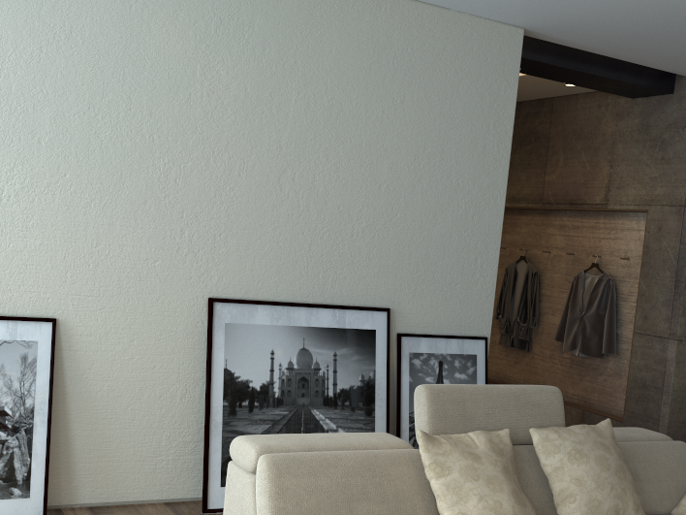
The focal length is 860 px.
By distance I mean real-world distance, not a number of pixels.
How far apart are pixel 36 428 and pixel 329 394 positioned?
1662mm

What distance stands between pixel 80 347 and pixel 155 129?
1198 millimetres

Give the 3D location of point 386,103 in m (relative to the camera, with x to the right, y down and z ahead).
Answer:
(0.25, -0.92, 5.17)

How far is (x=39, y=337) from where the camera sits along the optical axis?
13.8 ft

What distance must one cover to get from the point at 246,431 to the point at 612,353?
3.63m

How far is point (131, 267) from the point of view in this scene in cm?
445

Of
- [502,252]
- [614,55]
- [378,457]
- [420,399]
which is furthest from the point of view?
[502,252]

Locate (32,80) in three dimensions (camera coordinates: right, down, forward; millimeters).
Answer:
(-1519, -868, 4146)

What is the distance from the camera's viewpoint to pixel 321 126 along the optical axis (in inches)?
195

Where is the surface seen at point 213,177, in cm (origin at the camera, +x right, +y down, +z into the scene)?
(-70, -43, 465)

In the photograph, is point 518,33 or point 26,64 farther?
point 518,33

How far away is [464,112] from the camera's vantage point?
5464 millimetres

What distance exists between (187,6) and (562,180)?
4.30 meters

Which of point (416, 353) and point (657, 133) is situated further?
point (657, 133)

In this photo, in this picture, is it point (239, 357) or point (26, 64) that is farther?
point (239, 357)

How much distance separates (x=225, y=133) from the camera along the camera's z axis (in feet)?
15.3

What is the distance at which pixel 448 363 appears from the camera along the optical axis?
5.48m

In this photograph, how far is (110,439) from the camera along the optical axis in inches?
176

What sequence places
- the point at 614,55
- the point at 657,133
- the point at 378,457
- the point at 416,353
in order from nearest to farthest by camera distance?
the point at 378,457
the point at 416,353
the point at 614,55
the point at 657,133

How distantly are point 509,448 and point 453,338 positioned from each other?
6.11 feet

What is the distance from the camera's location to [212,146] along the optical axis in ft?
15.2

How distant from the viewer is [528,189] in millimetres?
8108

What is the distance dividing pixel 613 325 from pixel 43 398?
474cm
